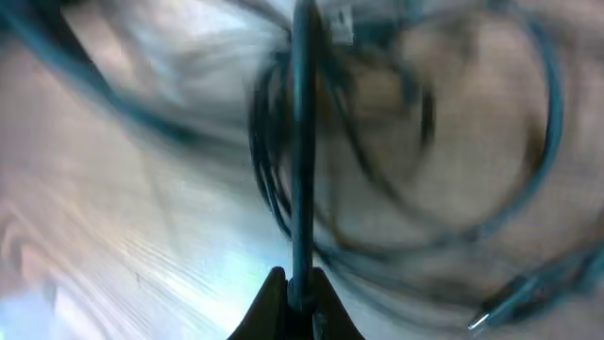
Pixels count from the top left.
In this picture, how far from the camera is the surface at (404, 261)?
About 14.0 cm.
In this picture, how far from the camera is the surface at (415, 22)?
About 13.4 cm.
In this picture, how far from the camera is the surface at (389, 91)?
About 14.1 cm.
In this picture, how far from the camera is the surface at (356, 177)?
About 15.2 cm.
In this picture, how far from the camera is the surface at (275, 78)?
About 17.7 cm.
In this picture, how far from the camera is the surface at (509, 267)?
About 11.8 cm.
